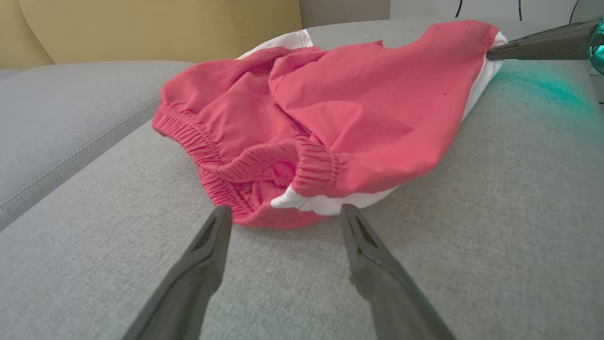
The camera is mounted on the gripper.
### depth of the spot at pixel (347,295)
Use centimeters. Return JSON.
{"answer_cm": 12.8}

### Camera-to-spot at pixel (370,91) range in centimeters? Return JSON.
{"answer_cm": 24.5}

### Camera distance of the spot at pixel (416,92) in centimeters? Return JSON.
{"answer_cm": 24.9}

### Please report the distance between the lens and the spot at pixel (450,210). Use centimeters. Return JSON.
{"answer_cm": 18.7}

### Determine whether the spot at pixel (547,200) or the spot at pixel (250,293) is closer to the camera. Return JSON.
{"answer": "spot at pixel (250,293)"}

### Please tell me the depth of the spot at pixel (284,89) as seen from the camera. Use centimeters. Return JSON.
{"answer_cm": 23.5}

### distance the spot at pixel (416,92) and the spot at pixel (547,200)
Use centimeters. Return JSON.
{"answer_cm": 12.6}

